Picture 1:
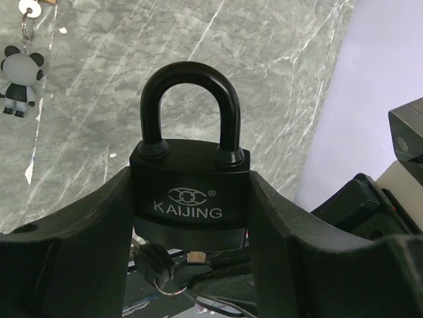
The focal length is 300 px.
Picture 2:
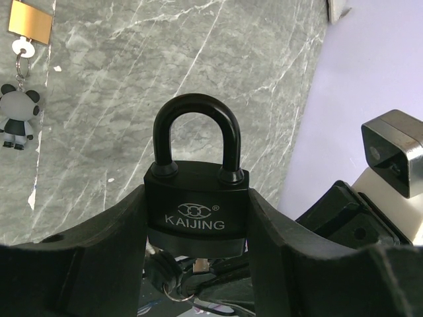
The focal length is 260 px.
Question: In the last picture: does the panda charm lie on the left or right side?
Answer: Left.

